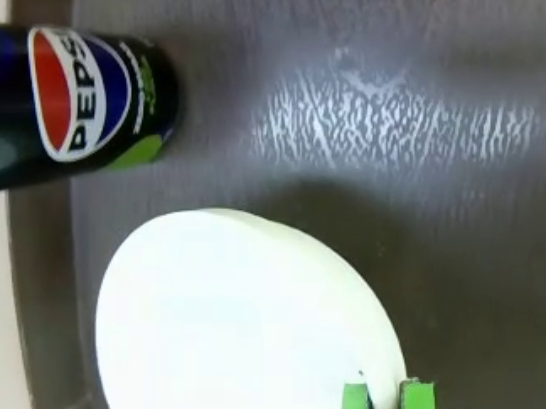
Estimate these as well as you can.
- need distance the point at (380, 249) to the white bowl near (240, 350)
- 3.1 inches
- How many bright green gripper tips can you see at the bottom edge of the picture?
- Two
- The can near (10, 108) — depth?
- 6.1 inches
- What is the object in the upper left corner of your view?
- It is a dark Pepsi can lying sideways in the picture, with some green on it.
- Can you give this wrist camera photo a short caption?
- Pepsi can and white rounded object on a dark surface
